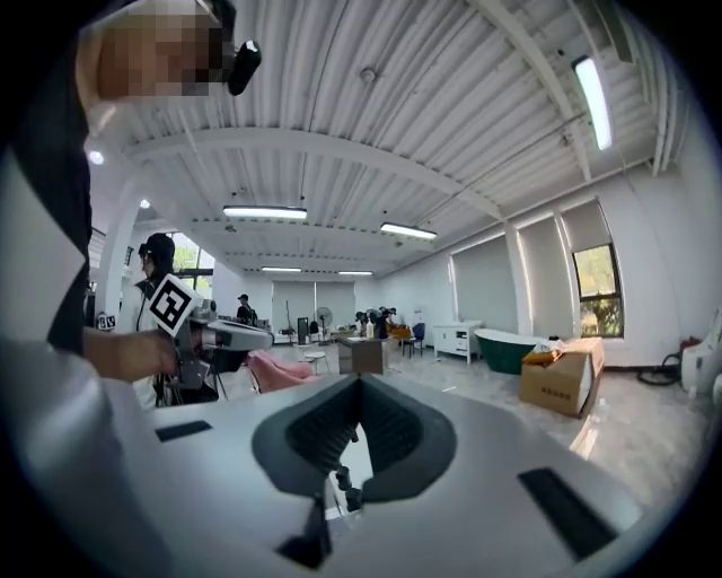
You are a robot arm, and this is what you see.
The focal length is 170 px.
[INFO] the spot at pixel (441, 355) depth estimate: 12.4 feet
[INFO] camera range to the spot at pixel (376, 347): 7.8 feet
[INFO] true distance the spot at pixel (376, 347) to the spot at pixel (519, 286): 9.5 feet
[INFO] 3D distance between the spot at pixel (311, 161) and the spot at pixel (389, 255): 12.1 feet
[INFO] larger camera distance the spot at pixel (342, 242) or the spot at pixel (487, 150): the spot at pixel (342, 242)
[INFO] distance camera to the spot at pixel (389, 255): 16.7 feet
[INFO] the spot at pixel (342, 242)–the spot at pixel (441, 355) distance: 12.0 feet
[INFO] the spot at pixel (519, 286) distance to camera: 8.4 feet
